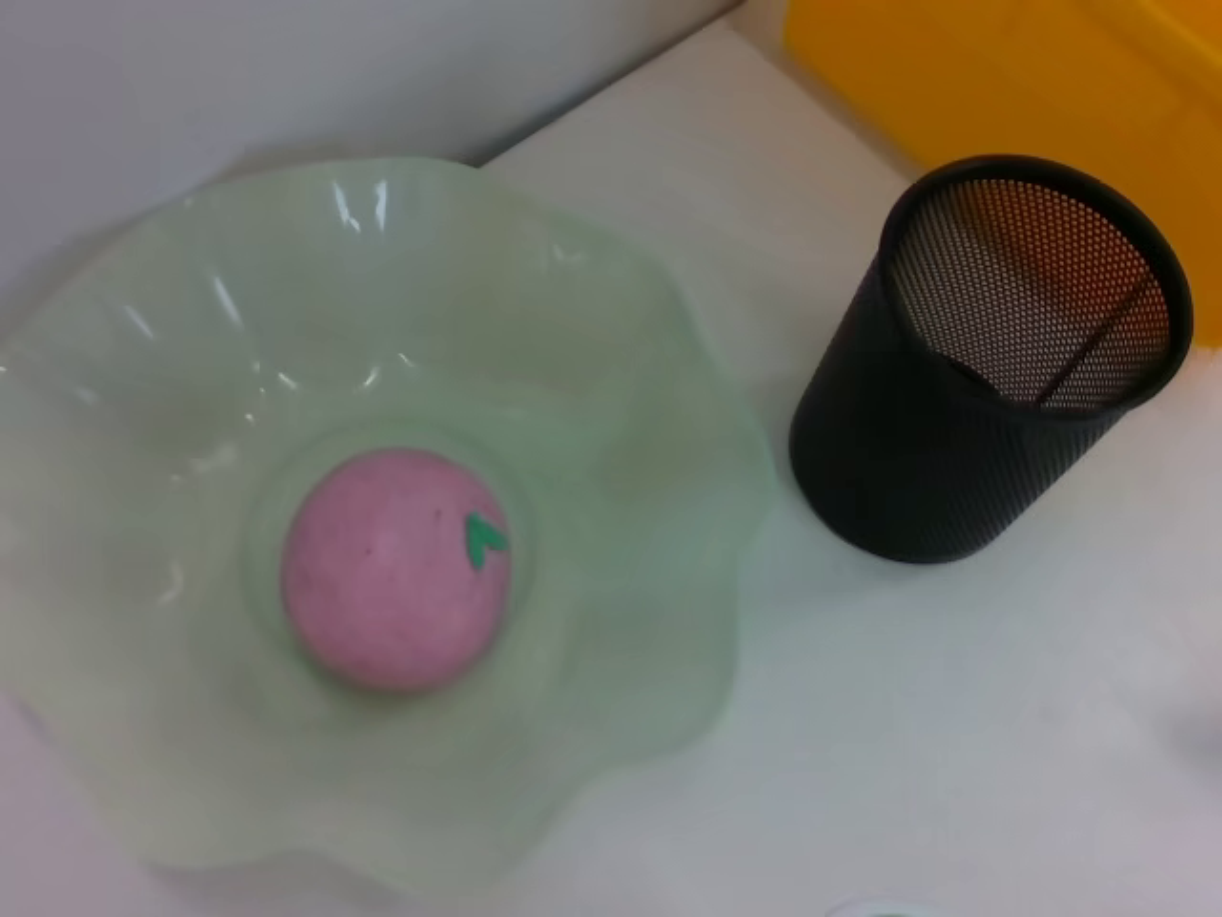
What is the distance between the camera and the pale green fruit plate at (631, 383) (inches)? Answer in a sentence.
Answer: Measured from the camera, the pale green fruit plate at (631, 383) is 14.6 in away.
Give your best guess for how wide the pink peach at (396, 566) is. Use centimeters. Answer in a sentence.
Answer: A grasp on the pink peach at (396, 566) requires a jaw opening of about 6.3 cm.
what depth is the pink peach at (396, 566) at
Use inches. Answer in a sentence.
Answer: Along the camera's viewing axis, the pink peach at (396, 566) is 12.0 in out.
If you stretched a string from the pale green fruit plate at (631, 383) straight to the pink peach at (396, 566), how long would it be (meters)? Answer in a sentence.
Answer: The direct distance between the pale green fruit plate at (631, 383) and the pink peach at (396, 566) works out to 0.105 m.
